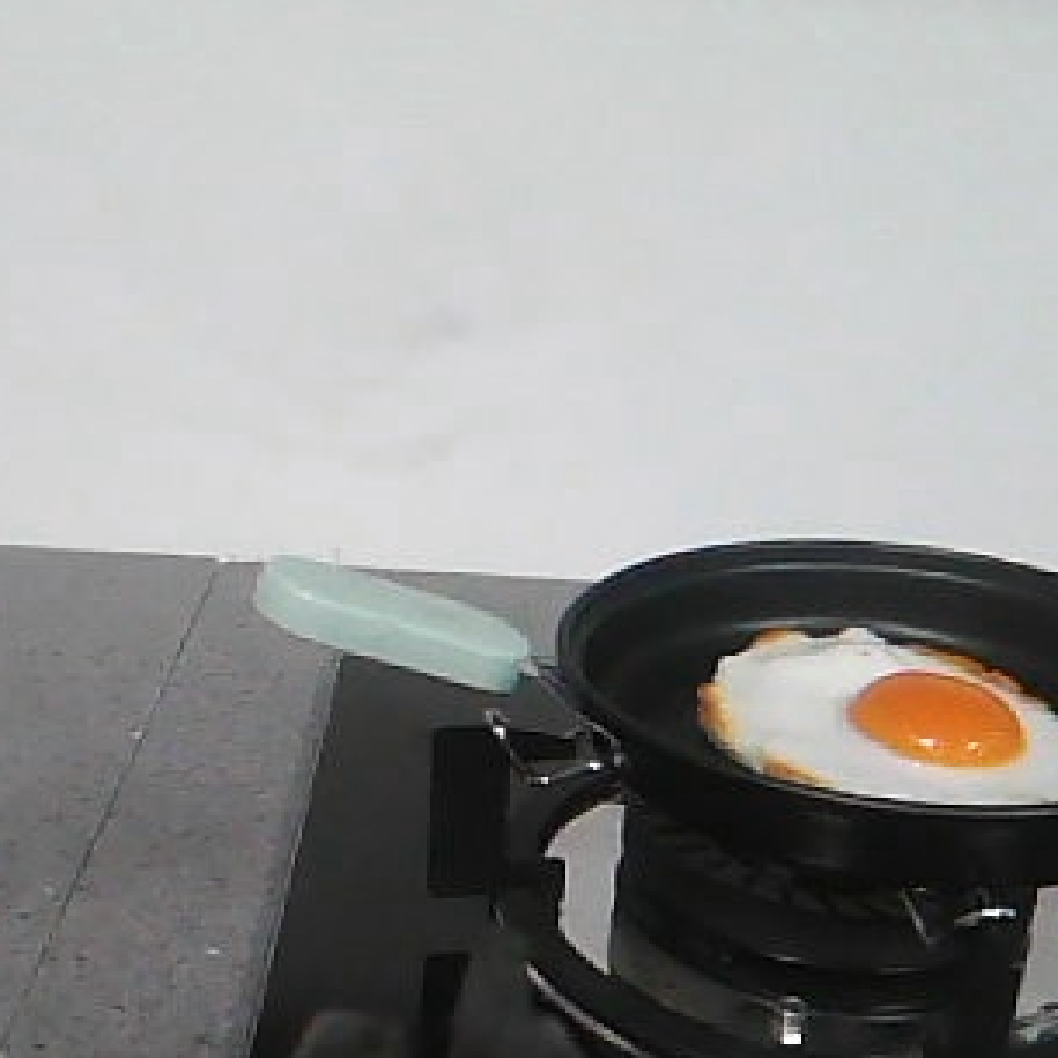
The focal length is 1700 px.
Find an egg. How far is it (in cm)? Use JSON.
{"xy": [865, 716], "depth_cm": 42.5}
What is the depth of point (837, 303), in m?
0.67
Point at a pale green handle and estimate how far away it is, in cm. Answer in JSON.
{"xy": [352, 612], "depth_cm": 37.0}
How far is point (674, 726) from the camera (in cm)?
46.1
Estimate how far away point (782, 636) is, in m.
0.47
